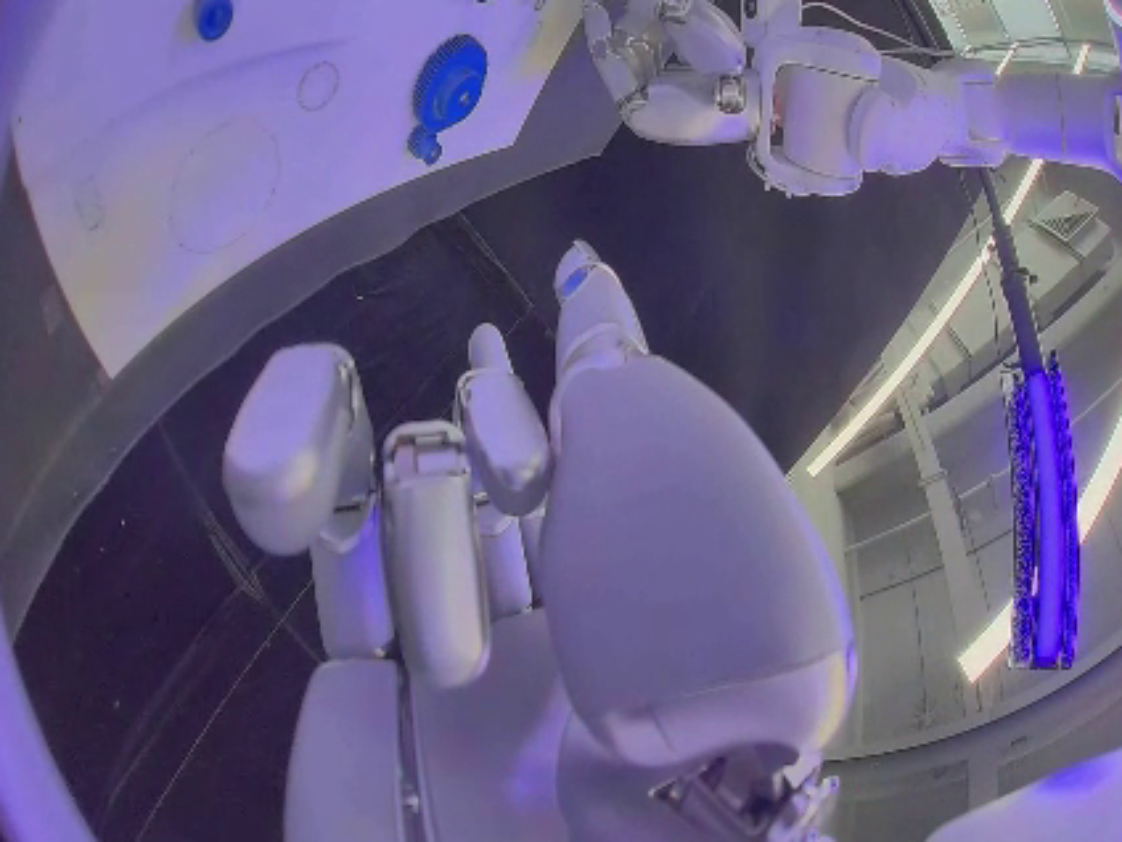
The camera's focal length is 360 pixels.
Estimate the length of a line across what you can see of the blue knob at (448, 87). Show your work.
Actual size ≈ 6.3 cm
Edges: (426, 132), (474, 37)
Size in the image = √((474 − 426)² + (132 − 37)²) = 106 px
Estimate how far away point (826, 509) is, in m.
2.328
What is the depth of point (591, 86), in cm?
43.0
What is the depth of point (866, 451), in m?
2.460
